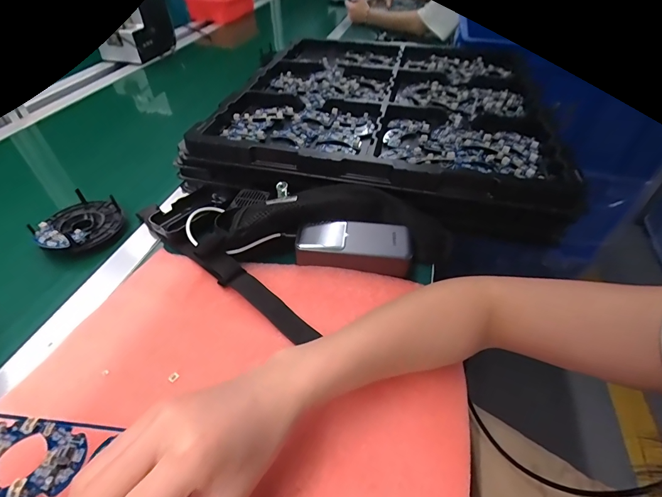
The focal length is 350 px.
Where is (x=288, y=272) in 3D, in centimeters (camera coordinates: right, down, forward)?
(-4.8, 2.7, 40.4)

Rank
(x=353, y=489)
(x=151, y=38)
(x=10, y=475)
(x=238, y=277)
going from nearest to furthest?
(x=10, y=475)
(x=353, y=489)
(x=238, y=277)
(x=151, y=38)

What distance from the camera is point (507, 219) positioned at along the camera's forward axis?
431 millimetres

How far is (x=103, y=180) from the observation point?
1.145m

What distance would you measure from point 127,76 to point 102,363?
95.7 centimetres

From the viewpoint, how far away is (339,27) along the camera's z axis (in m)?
1.452

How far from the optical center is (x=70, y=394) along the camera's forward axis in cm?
30.4

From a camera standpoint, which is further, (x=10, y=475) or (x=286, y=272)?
(x=286, y=272)

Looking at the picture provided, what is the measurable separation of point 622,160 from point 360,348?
2.788 ft

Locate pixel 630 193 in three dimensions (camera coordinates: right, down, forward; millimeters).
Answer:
(730, -134, 859)

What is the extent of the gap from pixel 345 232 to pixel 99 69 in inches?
39.48

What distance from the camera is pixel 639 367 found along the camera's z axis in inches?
9.21

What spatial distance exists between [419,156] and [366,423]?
1.109 feet

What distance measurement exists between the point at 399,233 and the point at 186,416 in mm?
289

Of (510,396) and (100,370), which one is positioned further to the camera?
(510,396)

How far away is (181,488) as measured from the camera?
0.535 feet

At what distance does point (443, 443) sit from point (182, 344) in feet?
0.841

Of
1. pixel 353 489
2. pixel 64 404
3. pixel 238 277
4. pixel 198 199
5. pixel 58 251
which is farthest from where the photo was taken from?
pixel 198 199

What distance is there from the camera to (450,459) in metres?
0.283

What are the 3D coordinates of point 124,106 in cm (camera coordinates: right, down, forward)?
(-62.4, -42.7, 106.5)

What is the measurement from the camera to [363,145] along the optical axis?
504 millimetres

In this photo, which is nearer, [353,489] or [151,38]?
[353,489]

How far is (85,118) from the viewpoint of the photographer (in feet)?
3.388
